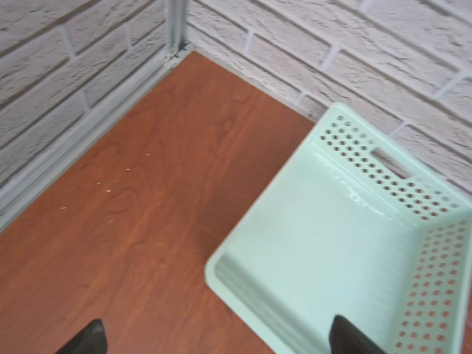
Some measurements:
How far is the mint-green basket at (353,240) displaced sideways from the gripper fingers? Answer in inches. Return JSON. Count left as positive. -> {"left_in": -8.3}
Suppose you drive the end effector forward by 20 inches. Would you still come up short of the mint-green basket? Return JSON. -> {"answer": false}
